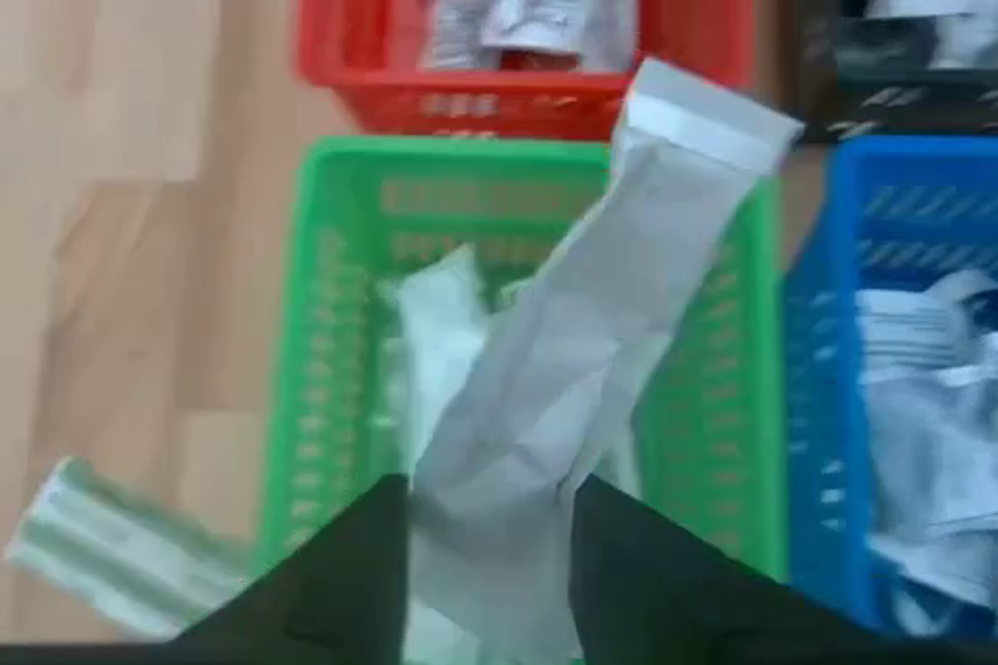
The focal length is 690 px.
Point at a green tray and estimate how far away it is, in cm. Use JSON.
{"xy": [406, 197], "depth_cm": 18.4}
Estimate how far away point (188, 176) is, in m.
0.234
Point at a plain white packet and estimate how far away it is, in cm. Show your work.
Location: (543, 408)
Edges: (468, 627), (699, 81)
Size in the image = √((699 − 468)² + (627 − 81)²) = 593 px
True size ≈ 9.1 cm
Depth = focal length × true size ÷ size in the image = 690 × 9.1 ÷ 593 = 10.6 cm
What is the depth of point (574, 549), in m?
0.098
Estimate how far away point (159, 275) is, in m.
0.228
